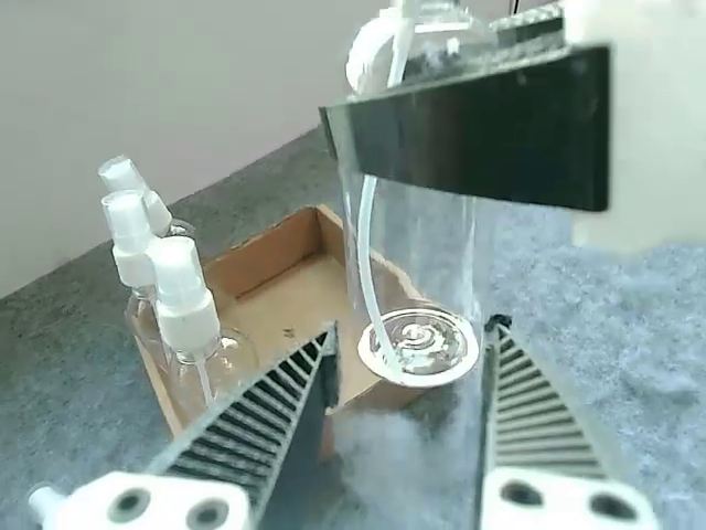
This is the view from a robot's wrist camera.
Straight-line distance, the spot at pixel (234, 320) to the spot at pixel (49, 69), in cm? 24.0
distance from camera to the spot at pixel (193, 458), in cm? 8.9
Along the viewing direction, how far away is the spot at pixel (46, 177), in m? 0.414
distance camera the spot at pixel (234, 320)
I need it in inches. 14.0
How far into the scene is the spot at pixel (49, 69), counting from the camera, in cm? 37.9
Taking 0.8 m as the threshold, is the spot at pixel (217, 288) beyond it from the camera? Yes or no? no
